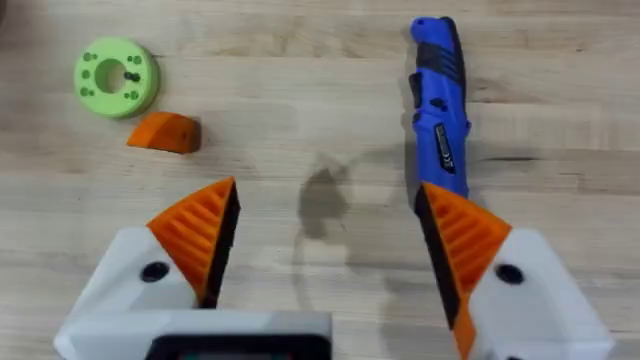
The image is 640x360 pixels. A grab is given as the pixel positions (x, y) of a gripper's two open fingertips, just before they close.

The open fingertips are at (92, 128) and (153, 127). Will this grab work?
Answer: No

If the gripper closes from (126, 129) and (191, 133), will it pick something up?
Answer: Yes

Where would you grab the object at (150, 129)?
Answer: [[131, 107], [175, 168]]

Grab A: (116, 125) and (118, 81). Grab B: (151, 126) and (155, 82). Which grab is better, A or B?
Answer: A

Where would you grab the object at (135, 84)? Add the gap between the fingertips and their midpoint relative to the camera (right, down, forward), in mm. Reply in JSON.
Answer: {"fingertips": [[103, 124], [120, 81]], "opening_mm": 52, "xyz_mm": [-239, -80, 412]}

